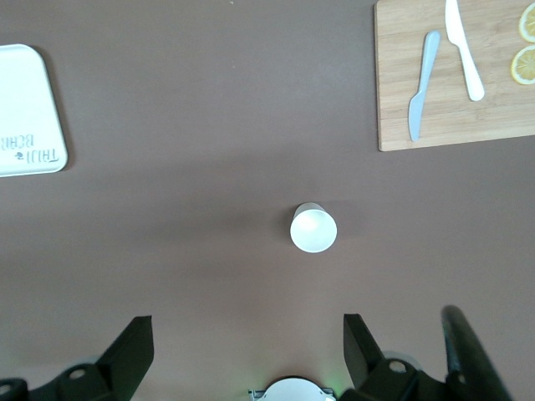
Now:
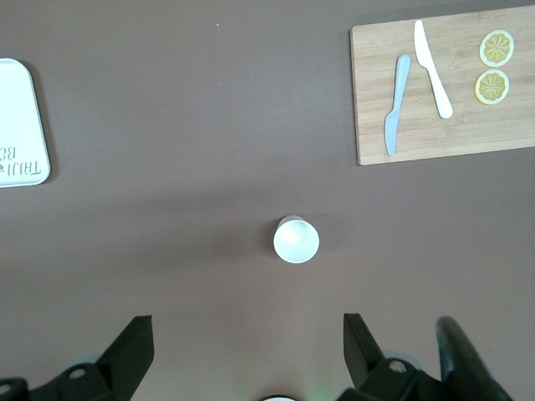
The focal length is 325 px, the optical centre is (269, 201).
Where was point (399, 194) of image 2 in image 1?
[422, 181]
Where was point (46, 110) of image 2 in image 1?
[60, 97]
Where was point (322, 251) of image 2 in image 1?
[340, 239]
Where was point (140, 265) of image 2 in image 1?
[157, 250]
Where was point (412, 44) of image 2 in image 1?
[442, 19]
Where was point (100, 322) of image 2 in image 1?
[121, 305]
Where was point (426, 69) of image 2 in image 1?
[457, 47]
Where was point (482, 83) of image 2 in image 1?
[520, 60]
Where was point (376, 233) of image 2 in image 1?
[396, 221]
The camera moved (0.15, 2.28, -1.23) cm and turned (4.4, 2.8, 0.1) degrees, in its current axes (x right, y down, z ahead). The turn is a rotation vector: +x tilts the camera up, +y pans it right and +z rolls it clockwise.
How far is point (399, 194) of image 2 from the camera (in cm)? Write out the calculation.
In image 1: (422, 181)
Lens distortion: small
Corrected for the turn = (422, 181) rotated by (-4.4, -2.8, -0.1) degrees = (403, 206)
Shift in y = 206 - 194 = 12 px
Pixels from centre = 206 - 201 = 5 px
Depth = (focal length * move down - pixels from centre * move ahead) / shift = (325 * 2.28 - 5 * (-1.23)) / 12 = (741 - (-6.15)) / 12 = 747.15 / 12 = 62.3 cm
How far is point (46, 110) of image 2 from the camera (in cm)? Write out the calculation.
In image 1: (60, 97)
Lens distortion: small
Corrected for the turn = (60, 97) rotated by (-4.4, -2.8, -0.1) degrees = (42, 121)
Shift in y = 121 - 110 = 11 px
Pixels from centre = 121 - 201 = -80 px
Depth = (focal length * move down - pixels from centre * move ahead) / shift = (325 * 2.28 - (-80) * (-1.23)) / 11 = (741 - 98.4) / 11 = 642.6 / 11 = 58.4 cm
